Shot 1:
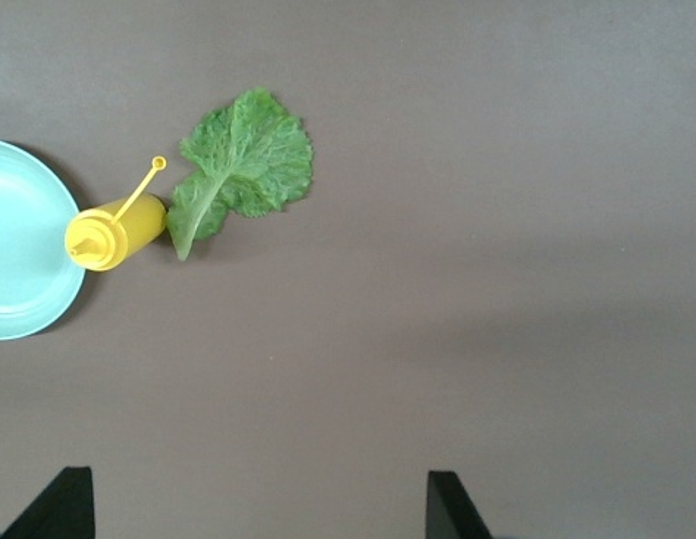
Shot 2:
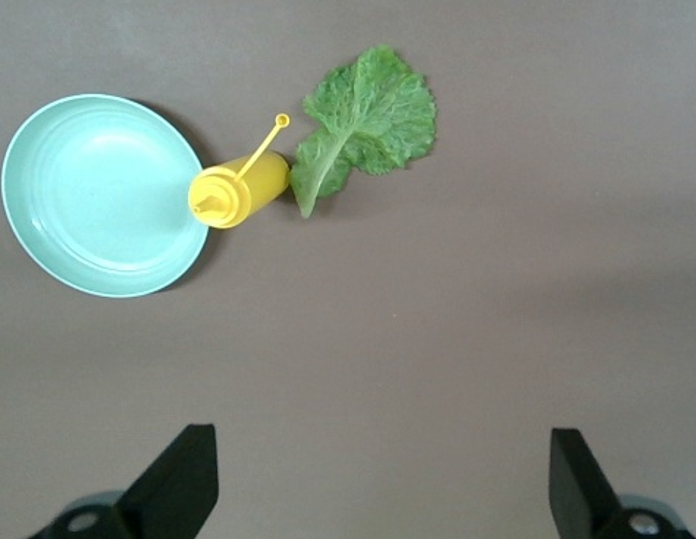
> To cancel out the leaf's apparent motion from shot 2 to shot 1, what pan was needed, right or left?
left
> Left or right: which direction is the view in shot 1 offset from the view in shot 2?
right
